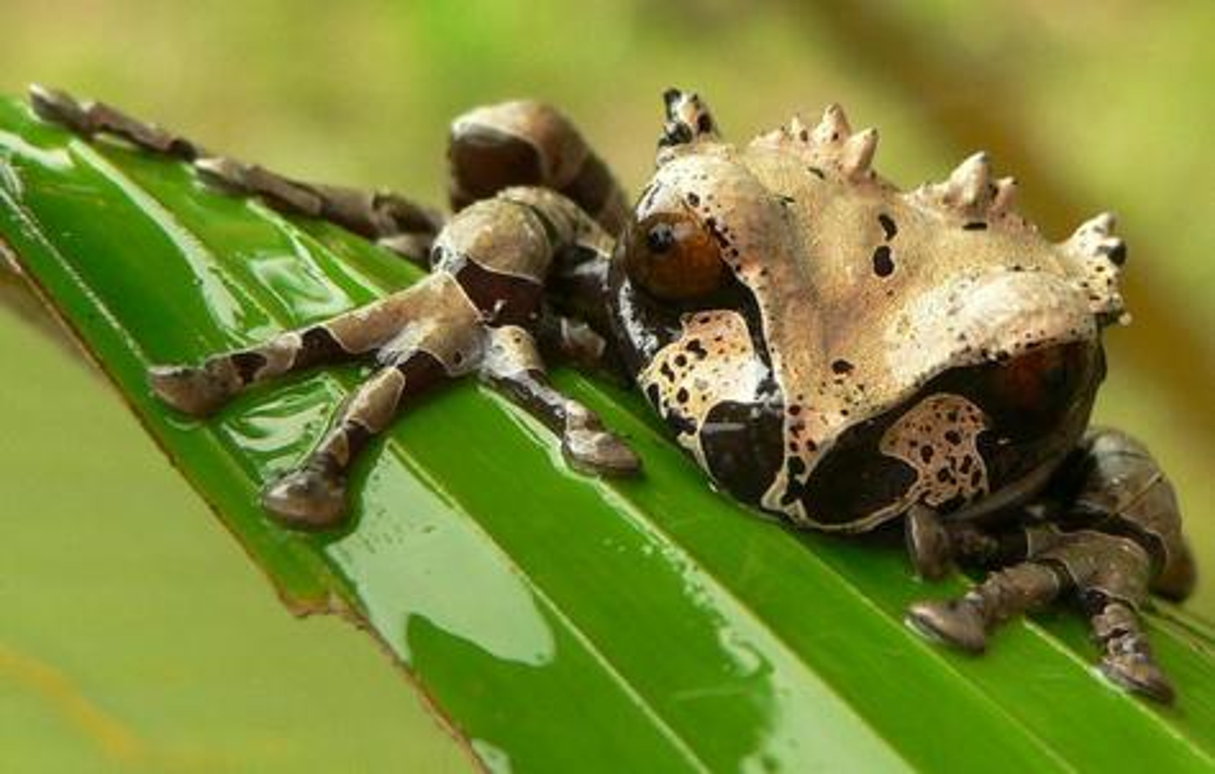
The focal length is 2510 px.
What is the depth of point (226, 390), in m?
0.106
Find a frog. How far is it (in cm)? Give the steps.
Pixel: (749, 344)
Edge pixels: (32, 98), (1159, 467)
Size in pixels = √((1159 − 32)² + (467 − 98)²) = 1186 px
Real size ≈ 5.2 cm
Depth = focal length × real size / size in pixels = 2510 × 5.2 / 1186 = 11.0 cm
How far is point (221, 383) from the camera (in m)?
0.106
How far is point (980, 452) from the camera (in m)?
0.109
